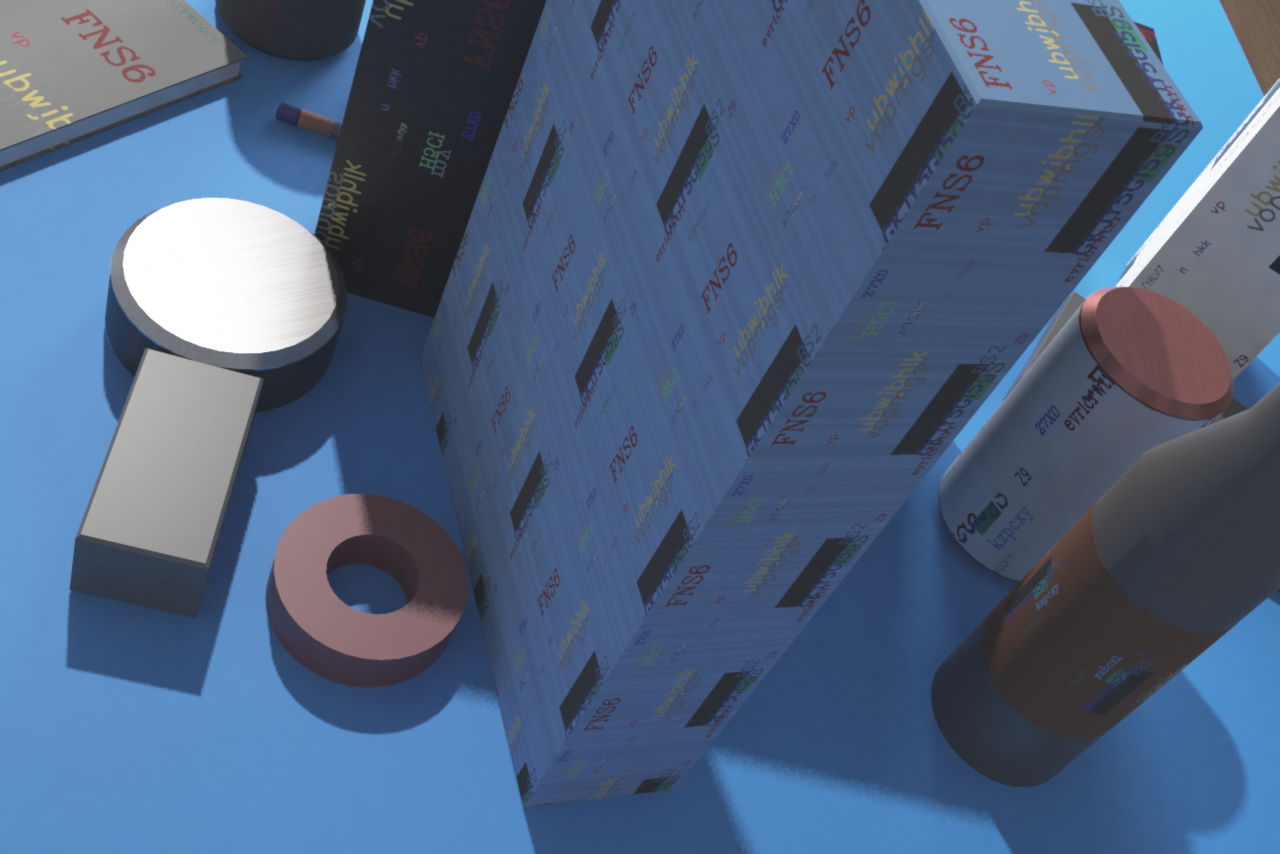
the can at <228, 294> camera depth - 55.0 centimeters
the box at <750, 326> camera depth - 36.0 centimeters
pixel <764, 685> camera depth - 56.6 centimeters
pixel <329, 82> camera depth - 69.4 centimeters
